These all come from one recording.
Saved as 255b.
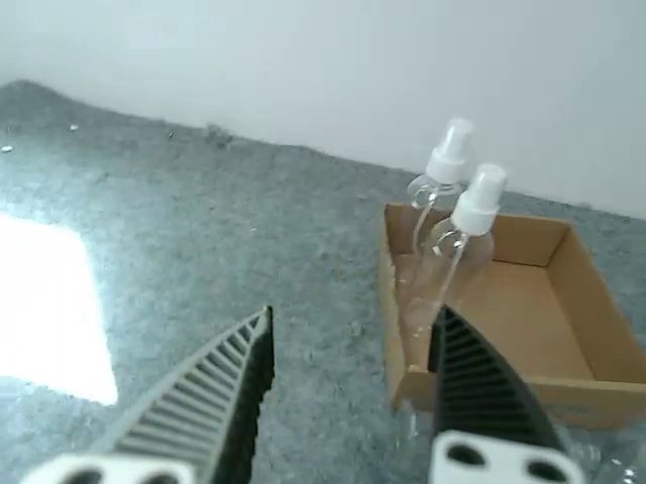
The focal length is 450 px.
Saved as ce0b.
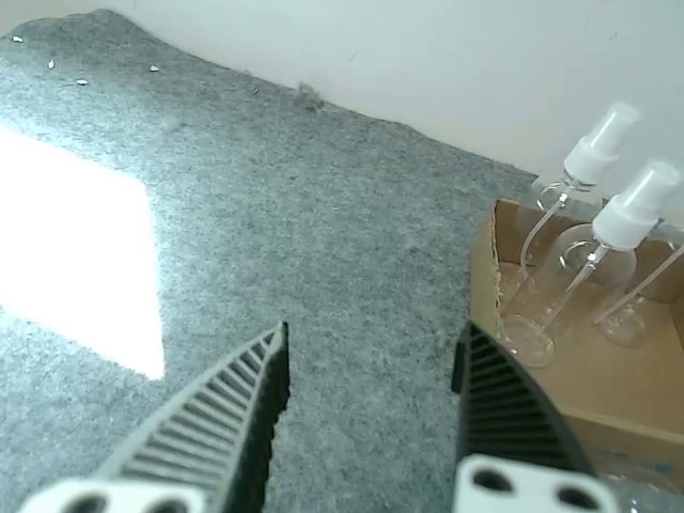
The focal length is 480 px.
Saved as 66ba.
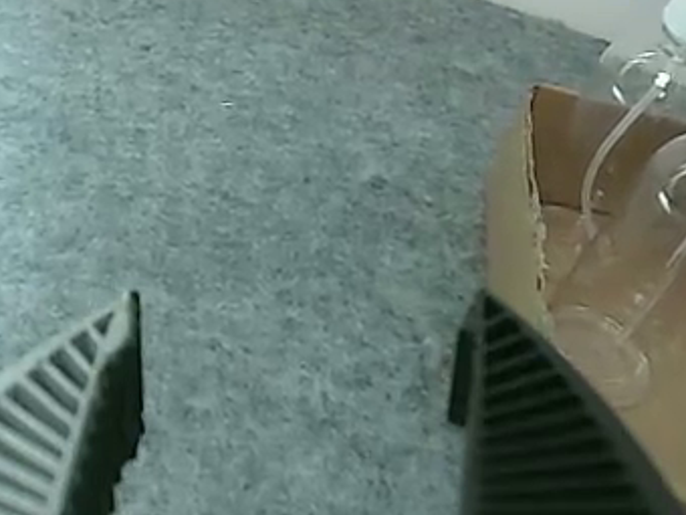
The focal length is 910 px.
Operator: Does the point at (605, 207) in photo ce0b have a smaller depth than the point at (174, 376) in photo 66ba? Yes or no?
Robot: Yes
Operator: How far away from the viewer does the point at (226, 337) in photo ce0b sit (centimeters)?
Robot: 29.3
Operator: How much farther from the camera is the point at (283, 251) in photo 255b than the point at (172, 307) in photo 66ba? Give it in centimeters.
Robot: 9.5
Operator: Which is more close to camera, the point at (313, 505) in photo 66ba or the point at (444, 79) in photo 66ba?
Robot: point at (313, 505) in photo 66ba
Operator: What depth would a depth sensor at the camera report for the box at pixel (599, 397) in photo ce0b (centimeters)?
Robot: 30.5
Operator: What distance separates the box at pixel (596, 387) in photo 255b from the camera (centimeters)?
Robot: 26.4
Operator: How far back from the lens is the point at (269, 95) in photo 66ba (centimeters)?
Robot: 38.9
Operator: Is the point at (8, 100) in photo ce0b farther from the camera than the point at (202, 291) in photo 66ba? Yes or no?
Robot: Yes
